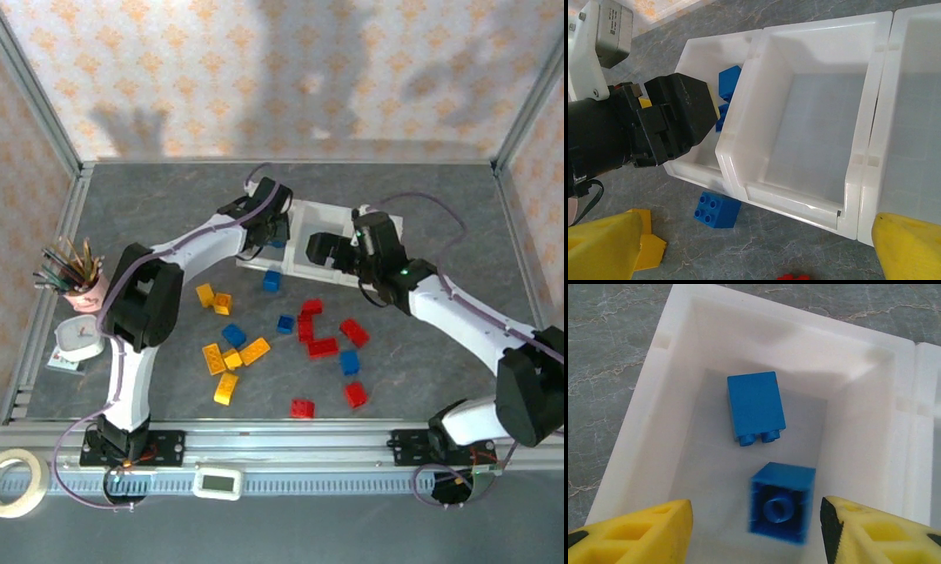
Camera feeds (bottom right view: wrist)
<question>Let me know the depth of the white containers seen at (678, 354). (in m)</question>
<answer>0.103 meters</answer>
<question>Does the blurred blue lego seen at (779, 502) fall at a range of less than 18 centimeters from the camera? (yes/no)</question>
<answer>yes</answer>
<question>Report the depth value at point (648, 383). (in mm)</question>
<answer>94 millimeters</answer>
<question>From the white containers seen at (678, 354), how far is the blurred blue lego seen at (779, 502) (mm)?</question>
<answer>89 millimeters</answer>
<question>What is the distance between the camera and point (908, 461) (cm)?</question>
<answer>10.0 centimeters</answer>
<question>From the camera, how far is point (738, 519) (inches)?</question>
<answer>6.3 inches</answer>
